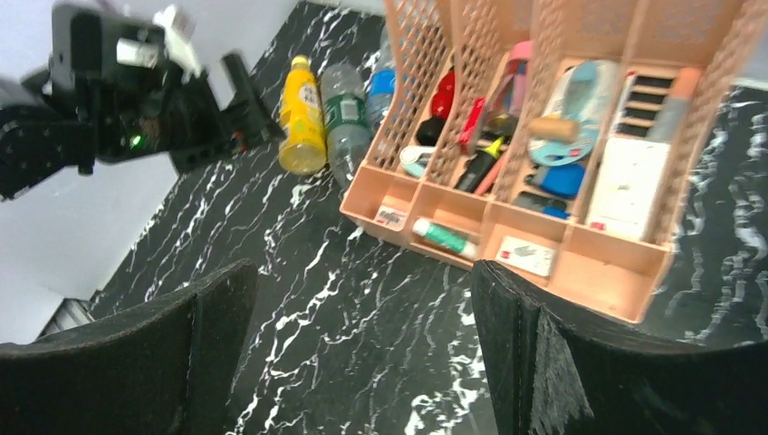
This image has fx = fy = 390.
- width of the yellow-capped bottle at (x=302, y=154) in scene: 6.2 cm.
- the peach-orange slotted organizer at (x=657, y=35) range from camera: 43.4 cm.
